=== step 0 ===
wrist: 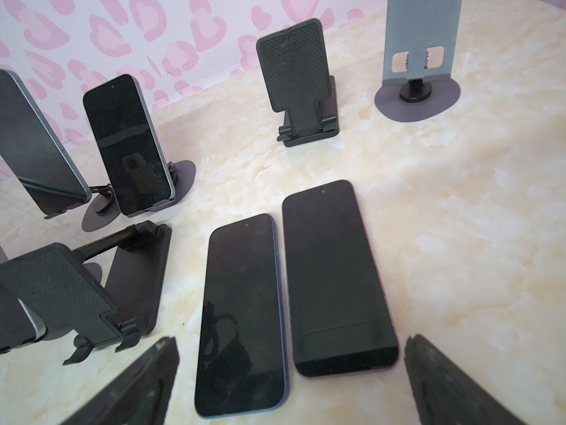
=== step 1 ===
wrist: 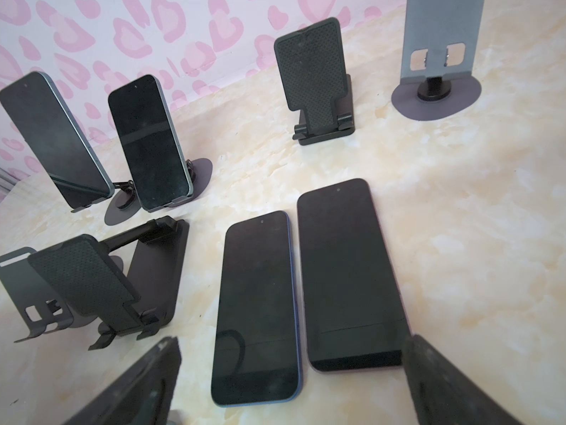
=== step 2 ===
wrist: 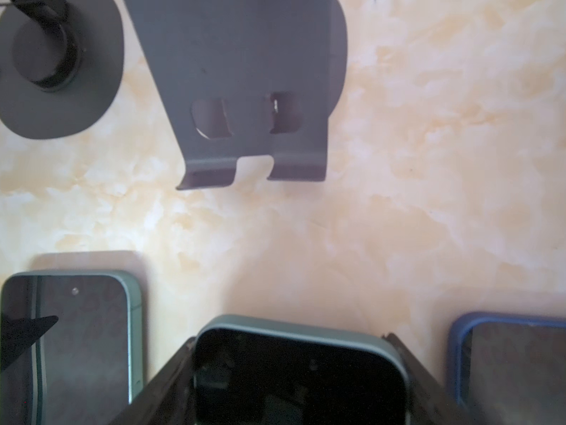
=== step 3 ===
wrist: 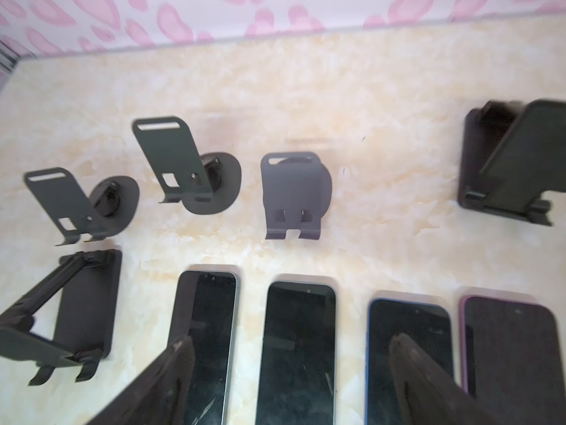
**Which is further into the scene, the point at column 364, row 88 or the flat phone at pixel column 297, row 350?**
point at column 364, row 88

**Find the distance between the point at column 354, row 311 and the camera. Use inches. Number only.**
9.3

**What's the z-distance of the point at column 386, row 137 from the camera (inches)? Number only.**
11.3

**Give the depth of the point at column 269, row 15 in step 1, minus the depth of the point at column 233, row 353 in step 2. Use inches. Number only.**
14.0

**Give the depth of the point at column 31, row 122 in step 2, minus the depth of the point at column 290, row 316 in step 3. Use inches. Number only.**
-4.2

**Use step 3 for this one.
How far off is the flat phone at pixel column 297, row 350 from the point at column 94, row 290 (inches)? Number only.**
9.9

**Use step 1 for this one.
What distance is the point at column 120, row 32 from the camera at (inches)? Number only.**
17.8

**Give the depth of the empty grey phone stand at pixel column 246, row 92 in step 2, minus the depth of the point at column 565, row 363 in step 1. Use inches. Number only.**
-1.6

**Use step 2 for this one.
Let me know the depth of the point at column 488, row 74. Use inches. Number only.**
4.0

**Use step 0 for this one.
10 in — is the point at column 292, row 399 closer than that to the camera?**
Yes

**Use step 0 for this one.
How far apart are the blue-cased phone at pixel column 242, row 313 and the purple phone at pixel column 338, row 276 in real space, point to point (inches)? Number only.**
3.2

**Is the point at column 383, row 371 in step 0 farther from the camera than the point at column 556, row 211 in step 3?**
No

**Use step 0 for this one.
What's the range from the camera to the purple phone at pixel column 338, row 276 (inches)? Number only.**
7.2

